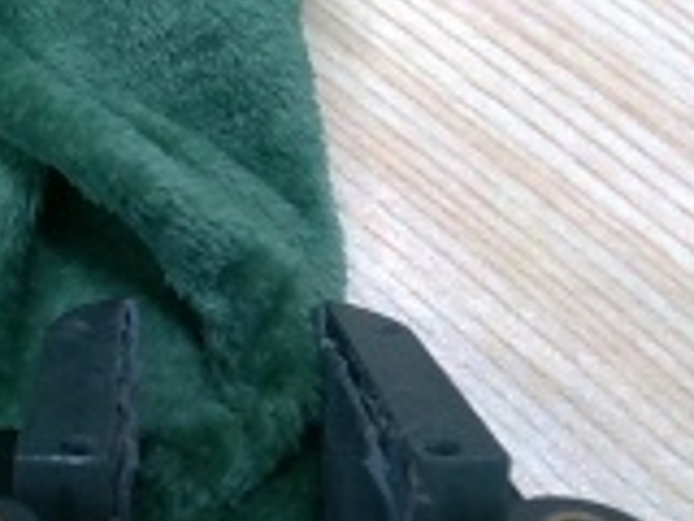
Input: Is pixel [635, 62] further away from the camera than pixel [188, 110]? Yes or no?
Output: yes
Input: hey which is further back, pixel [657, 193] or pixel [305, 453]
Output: pixel [657, 193]
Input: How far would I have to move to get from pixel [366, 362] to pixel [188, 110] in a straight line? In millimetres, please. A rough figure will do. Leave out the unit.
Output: 38
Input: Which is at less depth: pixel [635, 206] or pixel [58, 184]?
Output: pixel [58, 184]
